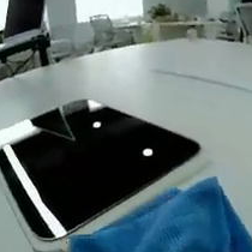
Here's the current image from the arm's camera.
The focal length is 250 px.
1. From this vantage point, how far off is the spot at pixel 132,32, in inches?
173.8 inches.
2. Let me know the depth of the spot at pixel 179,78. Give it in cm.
46.7 centimeters.
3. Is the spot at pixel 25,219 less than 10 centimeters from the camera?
Nope.
